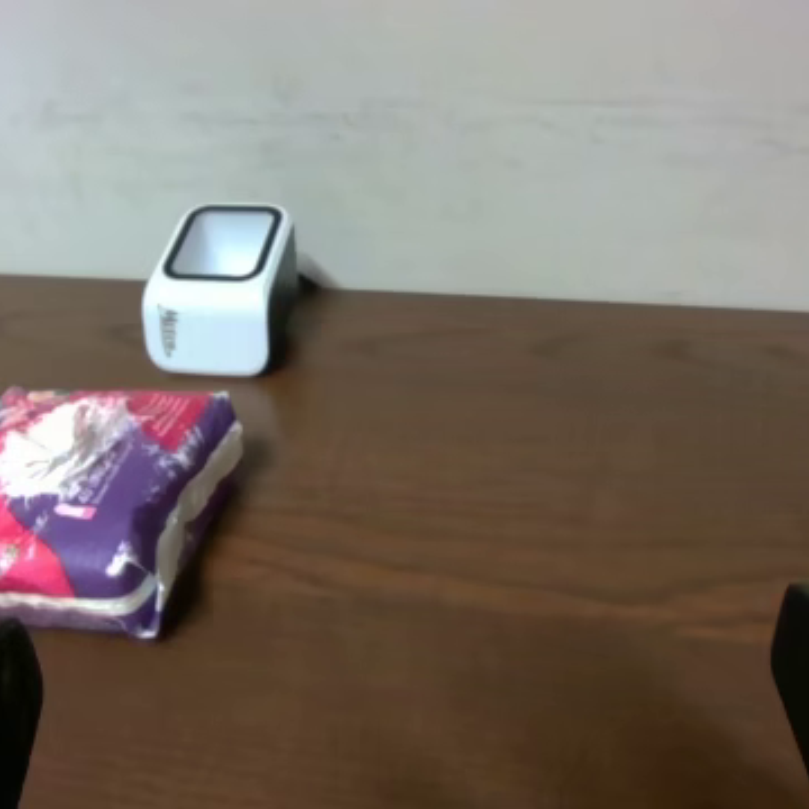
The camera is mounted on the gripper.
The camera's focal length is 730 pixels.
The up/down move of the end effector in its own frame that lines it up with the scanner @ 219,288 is 0.059 m down.
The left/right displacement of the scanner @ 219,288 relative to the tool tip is 0.112 m to the left.
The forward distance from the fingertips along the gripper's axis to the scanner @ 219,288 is 0.390 m.
